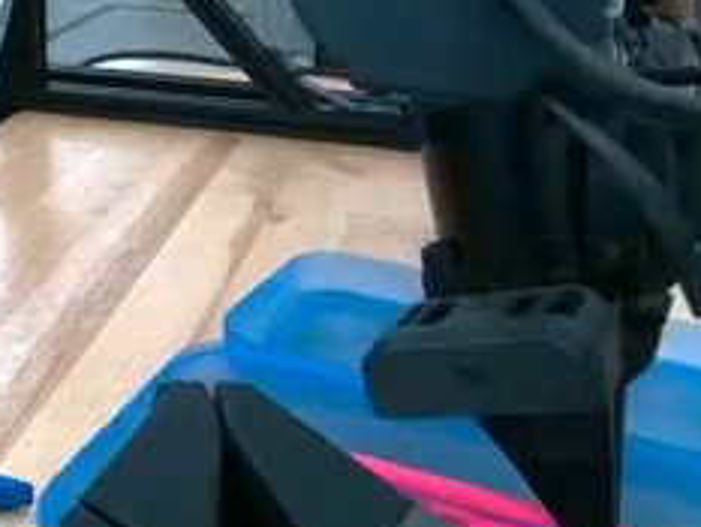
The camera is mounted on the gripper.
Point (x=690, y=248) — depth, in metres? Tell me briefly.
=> 0.262 m, roughly.
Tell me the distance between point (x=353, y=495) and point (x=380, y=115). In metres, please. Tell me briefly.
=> Around 0.654 m, point to point.
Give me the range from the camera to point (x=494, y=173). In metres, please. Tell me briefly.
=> Around 0.262 m.
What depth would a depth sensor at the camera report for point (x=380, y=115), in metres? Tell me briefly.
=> About 0.720 m from the camera.
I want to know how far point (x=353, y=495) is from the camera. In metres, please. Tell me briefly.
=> Around 0.078 m.
